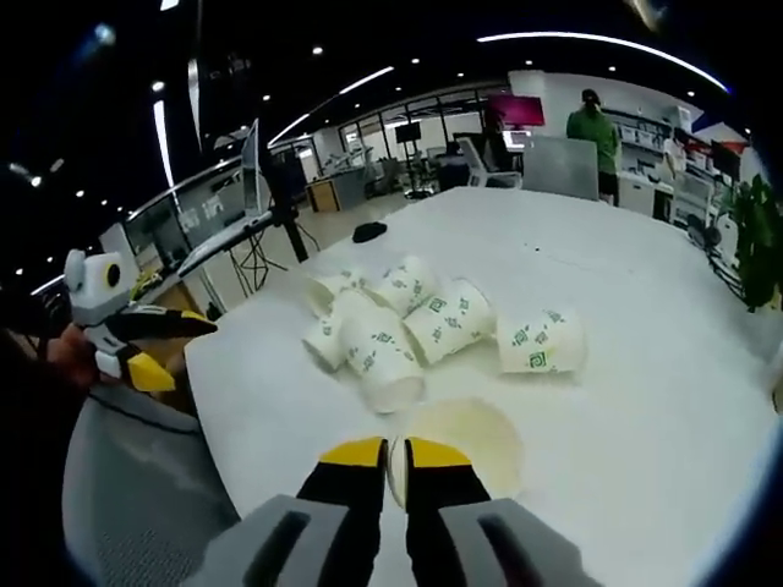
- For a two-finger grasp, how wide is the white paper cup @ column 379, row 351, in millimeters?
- 55mm
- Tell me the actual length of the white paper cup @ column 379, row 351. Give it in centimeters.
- 10.4cm
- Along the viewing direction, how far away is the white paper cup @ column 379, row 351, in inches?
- 8.8in
